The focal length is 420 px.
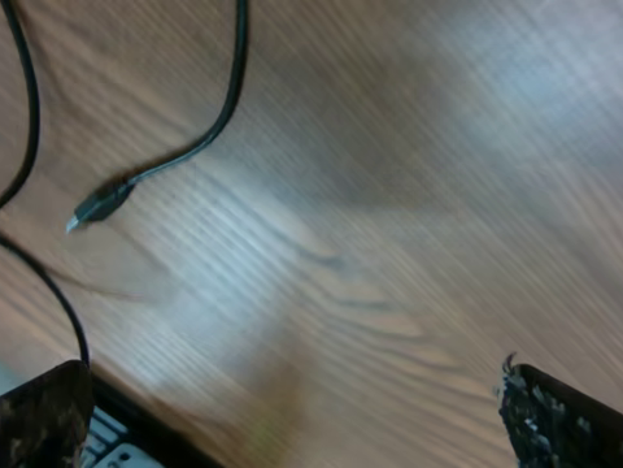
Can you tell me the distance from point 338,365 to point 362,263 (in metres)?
0.075

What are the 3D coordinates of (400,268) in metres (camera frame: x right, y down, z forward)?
(0.046, 0.018, 0.221)

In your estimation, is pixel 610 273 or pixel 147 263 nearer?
pixel 610 273

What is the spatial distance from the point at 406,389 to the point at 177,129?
0.198 meters

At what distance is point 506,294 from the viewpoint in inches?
8.54

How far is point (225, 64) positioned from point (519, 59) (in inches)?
4.89

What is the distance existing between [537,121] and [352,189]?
84mm

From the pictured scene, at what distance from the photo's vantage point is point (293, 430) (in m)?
0.292

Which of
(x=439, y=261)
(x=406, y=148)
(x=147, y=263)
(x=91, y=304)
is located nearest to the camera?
(x=406, y=148)

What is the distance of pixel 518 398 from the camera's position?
0.290 feet

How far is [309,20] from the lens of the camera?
6.94 inches

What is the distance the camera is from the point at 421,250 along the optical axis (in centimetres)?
21.4

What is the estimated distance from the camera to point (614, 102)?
6.73 inches

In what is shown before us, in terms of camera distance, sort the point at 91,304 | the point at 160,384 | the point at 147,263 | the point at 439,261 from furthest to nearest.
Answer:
the point at 160,384 → the point at 91,304 → the point at 147,263 → the point at 439,261

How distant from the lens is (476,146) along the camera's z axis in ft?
0.615

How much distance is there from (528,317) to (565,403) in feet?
0.528

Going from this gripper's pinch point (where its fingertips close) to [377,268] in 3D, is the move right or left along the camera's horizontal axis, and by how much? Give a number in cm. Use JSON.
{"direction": "right", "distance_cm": 3.8}

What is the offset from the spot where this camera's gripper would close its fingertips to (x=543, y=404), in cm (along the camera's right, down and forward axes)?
(4.7, -0.2, -1.5)

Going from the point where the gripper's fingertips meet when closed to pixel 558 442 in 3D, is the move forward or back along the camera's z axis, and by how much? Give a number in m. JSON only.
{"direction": "back", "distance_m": 0.019}

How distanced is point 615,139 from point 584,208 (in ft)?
0.104

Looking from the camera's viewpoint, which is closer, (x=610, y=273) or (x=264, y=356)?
(x=610, y=273)

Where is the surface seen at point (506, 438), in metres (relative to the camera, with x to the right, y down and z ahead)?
(0.120, 0.126, 0.261)

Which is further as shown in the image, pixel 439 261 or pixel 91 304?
pixel 91 304

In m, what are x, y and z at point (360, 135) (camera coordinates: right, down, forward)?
(0.022, -0.045, 0.194)

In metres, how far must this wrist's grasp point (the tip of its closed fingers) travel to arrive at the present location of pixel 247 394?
0.207

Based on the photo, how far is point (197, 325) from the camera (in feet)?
0.865

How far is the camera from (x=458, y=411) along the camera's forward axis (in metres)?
0.258
